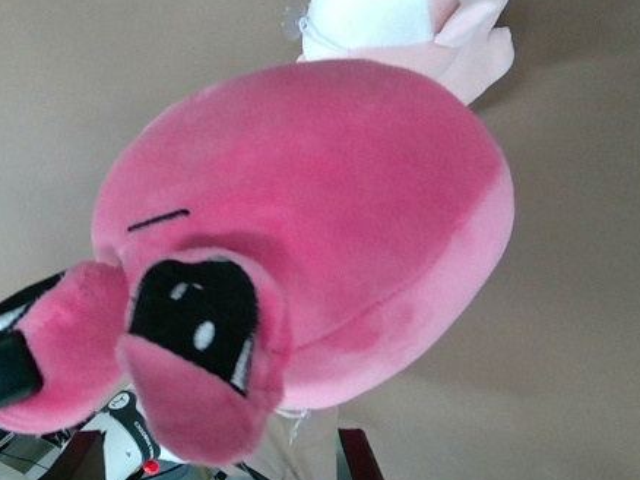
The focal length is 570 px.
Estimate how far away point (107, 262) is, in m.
0.133
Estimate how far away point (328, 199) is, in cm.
11.5
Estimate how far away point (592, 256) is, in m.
0.496
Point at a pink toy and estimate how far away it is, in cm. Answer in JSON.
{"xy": [306, 220], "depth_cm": 11.3}
